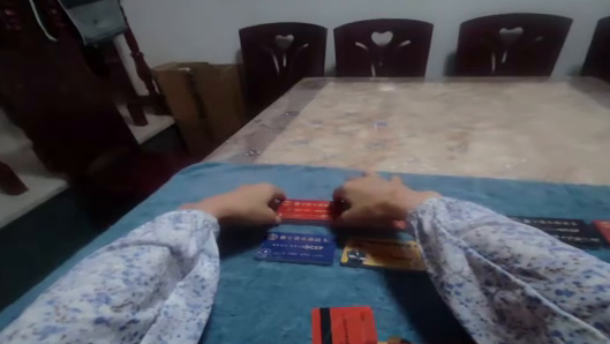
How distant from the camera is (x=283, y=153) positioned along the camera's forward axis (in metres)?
0.685

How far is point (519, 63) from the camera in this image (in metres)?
1.604

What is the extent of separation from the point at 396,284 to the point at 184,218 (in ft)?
0.715

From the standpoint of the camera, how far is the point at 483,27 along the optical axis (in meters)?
1.614

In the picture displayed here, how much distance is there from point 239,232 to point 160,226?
0.147 meters

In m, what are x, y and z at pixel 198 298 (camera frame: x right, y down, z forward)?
(-0.084, 0.132, 0.271)

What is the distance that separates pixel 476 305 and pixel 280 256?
0.671 feet

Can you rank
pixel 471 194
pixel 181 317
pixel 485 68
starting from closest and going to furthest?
pixel 181 317, pixel 471 194, pixel 485 68

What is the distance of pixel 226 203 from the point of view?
0.362 meters

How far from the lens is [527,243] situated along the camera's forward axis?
23.6 centimetres

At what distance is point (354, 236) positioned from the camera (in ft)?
1.346

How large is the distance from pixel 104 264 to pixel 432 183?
45.2cm

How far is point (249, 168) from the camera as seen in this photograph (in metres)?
0.609

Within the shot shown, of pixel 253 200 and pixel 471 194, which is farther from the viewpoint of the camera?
pixel 471 194

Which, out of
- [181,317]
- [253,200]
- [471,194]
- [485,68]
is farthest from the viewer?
[485,68]

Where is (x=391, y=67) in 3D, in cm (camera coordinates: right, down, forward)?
(37.5, -59.5, 166.1)

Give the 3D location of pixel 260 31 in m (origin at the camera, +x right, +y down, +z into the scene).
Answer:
(-0.202, -0.834, 1.760)

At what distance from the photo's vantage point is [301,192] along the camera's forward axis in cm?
53.7

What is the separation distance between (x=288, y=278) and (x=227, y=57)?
186.2 centimetres

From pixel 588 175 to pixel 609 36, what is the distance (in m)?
1.383

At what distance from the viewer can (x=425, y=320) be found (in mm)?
298

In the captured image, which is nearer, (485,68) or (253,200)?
(253,200)
